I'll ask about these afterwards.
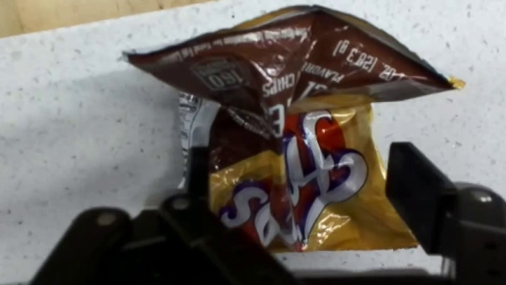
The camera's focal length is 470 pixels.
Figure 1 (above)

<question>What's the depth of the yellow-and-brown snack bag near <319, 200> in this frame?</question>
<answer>The yellow-and-brown snack bag near <319, 200> is at a depth of 18.9 cm.</answer>
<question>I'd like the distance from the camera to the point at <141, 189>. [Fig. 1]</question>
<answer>The point at <141, 189> has a depth from the camera of 20.6 cm.</answer>
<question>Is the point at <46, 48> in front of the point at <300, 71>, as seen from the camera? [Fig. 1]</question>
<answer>no</answer>
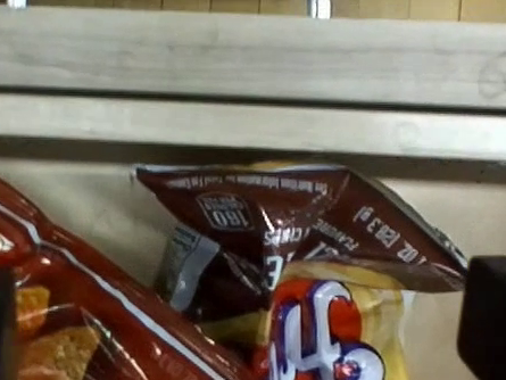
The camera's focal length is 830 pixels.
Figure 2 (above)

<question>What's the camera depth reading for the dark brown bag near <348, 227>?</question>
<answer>The picture puts the dark brown bag near <348, 227> at a depth of 27.7 cm.</answer>
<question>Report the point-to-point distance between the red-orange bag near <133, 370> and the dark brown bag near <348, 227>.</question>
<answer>Measured in 3D, the distance from the red-orange bag near <133, 370> to the dark brown bag near <348, 227> is 8.2 cm.</answer>
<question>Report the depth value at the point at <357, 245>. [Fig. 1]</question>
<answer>The distance from the camera to the point at <357, 245> is 19.8 cm.</answer>
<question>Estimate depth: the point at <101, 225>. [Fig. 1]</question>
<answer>The camera depth at the point at <101, 225> is 11.0 cm.</answer>
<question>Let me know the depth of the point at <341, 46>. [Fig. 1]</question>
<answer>Looking through the camera, the point at <341, 46> is about 14.8 cm away.</answer>
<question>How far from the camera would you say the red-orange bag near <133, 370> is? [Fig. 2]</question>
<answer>The red-orange bag near <133, 370> is at a depth of 25.0 cm.</answer>
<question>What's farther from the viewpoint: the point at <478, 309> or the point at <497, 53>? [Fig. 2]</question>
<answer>Of the two, the point at <478, 309> and the point at <497, 53>, the farther is the point at <497, 53>.</answer>
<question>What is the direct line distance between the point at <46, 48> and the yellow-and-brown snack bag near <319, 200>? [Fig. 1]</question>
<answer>The straight-line distance between the point at <46, 48> and the yellow-and-brown snack bag near <319, 200> is 12.7 cm.</answer>
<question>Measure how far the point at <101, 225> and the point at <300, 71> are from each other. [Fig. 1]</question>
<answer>Straight-line distance, the point at <101, 225> to the point at <300, 71>: 7.6 cm.</answer>
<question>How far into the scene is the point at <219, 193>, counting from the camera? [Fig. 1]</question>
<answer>The point at <219, 193> lies at roughly 17.8 cm from the camera.</answer>
